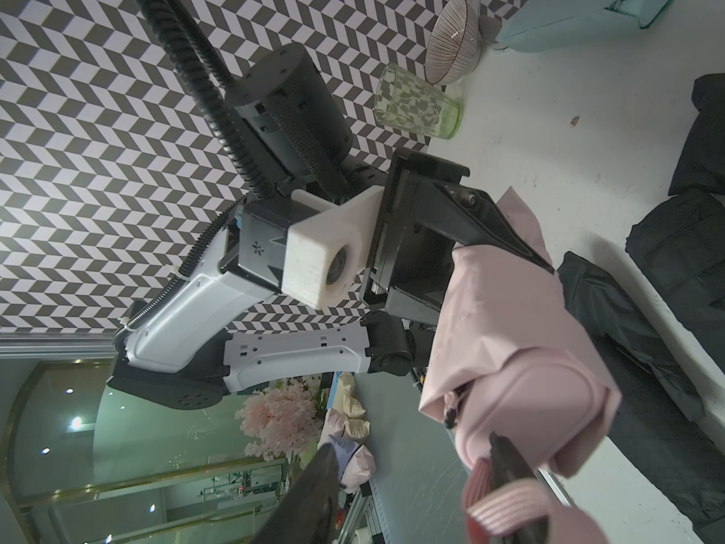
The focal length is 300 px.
Kindly provide the distance between the spot at <261, 109> and the pink umbrella at <534, 410>. I need it in centimetres.
17.8
Kindly provide the distance between the spot at <717, 76> and the spot at <87, 290>. I need it in centimetres.
87.9
Kindly provide the distance between the spot at <76, 126> and the spot at <60, 45>. I need it in centimetres.
9.2
Kindly provide the distance between the spot at <367, 80> and the spot at <698, 180>. I need it in centimetres.
49.5
For my depth test, please say which of the spot at <367, 80> and the pink umbrella at <534, 410> is the farther object.
spot at <367, 80>
Next: depth of the spot at <76, 126> minus depth of the spot at <261, 109>. I need it in centimetres.
32.0
Is it the spot at <717, 76> or the spot at <87, 290> that's closer to the camera?
spot at <717, 76>
